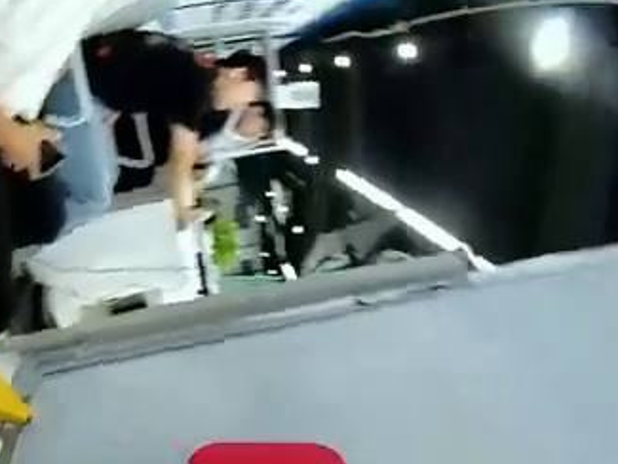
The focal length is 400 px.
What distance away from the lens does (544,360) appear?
18.6cm

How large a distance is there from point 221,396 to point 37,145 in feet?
2.239

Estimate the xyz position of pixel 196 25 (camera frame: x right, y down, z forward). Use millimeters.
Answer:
(-1016, -2115, 3538)

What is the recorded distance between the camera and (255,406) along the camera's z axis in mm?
171

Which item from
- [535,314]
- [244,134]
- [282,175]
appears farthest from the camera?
[282,175]

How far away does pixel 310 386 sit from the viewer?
0.181 meters

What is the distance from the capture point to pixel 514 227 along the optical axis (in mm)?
2513

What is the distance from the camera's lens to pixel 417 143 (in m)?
3.464

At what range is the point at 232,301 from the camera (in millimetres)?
244

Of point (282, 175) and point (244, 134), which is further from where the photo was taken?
point (282, 175)

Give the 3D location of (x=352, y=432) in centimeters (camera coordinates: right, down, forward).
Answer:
(2.0, 8.2, 15.3)

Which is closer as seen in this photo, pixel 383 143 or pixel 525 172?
pixel 525 172

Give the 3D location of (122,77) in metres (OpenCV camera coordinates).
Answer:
(-0.602, -0.560, 1.201)

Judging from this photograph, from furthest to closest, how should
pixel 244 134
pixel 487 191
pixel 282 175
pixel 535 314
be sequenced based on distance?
1. pixel 282 175
2. pixel 487 191
3. pixel 244 134
4. pixel 535 314

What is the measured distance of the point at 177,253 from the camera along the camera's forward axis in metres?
1.739

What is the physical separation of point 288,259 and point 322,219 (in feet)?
2.315

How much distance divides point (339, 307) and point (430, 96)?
333.6 cm

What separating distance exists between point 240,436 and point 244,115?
6.898 ft

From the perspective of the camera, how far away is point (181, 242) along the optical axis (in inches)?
68.02

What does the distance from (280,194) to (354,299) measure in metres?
4.948

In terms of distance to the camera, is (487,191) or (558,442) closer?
(558,442)

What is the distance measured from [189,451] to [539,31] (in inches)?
107.04

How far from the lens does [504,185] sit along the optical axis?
256.4 cm
